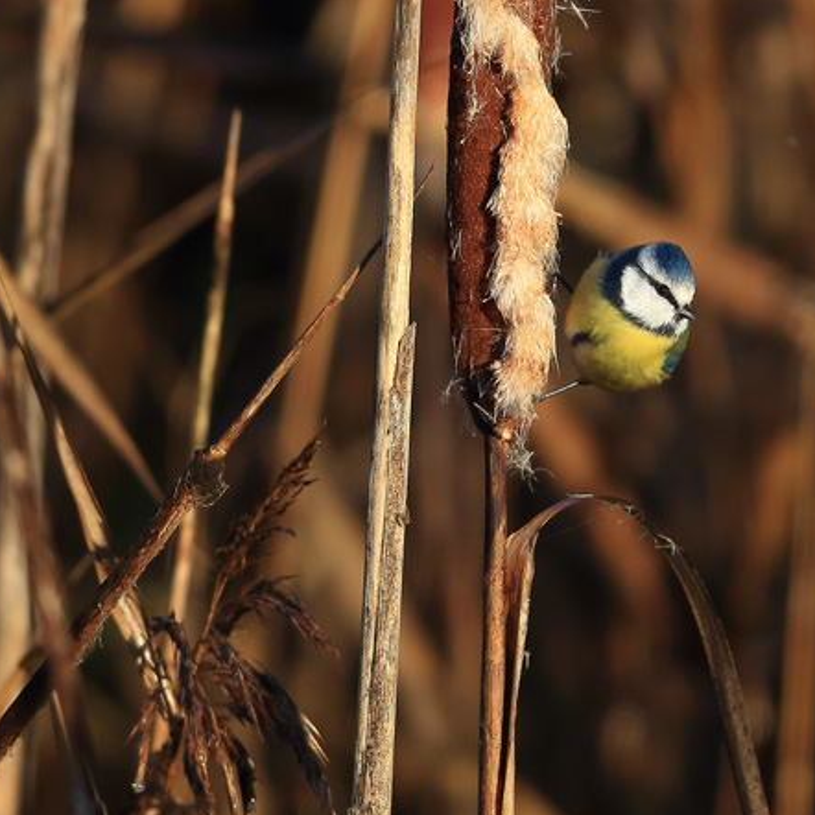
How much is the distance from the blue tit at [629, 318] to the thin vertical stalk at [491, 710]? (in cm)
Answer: 13.2 cm
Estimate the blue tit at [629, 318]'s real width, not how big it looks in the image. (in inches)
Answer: 1.6 in
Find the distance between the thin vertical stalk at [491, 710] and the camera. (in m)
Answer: 0.657 m
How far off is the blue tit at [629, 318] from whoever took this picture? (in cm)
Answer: 71.1 cm
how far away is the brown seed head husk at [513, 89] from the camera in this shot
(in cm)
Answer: 63.4 cm
